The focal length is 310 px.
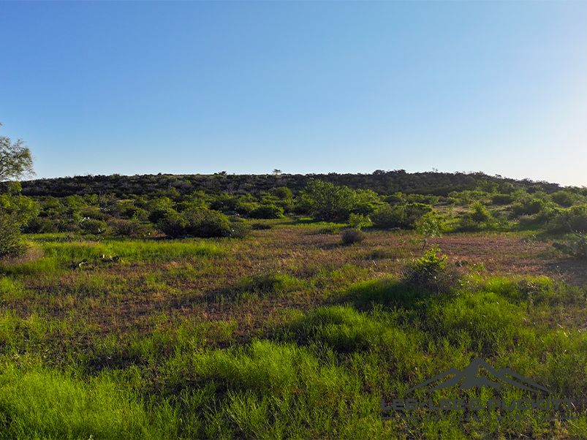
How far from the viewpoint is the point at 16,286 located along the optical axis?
698cm

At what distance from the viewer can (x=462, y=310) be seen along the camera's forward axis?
5.05 m

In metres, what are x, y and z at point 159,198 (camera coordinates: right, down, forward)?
(-15.39, -2.46, 35.32)

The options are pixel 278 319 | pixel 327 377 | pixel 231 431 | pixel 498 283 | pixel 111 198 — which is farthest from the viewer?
pixel 111 198

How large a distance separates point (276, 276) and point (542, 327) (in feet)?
16.3

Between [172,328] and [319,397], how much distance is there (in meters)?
2.90

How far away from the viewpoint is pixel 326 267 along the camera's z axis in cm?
895

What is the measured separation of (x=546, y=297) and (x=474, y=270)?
5.66 feet

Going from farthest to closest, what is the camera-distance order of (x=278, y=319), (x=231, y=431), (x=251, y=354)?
(x=278, y=319), (x=251, y=354), (x=231, y=431)

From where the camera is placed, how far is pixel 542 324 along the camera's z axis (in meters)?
4.57

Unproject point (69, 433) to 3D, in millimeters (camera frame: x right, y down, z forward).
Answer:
(-1809, 1730, 2475)

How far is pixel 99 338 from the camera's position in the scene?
178 inches

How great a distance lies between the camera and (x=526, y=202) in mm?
24573

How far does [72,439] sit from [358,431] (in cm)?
234

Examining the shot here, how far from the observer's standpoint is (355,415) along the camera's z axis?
2.78 metres

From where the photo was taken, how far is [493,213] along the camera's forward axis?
21355mm

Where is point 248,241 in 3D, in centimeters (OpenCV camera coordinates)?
(-205, 100, 1412)

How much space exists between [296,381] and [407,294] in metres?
3.49

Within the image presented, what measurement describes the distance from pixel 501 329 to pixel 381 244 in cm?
852

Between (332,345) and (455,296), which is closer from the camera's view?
(332,345)

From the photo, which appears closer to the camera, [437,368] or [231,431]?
[231,431]

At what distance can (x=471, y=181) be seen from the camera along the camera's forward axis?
57896mm

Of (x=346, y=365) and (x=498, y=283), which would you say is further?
(x=498, y=283)
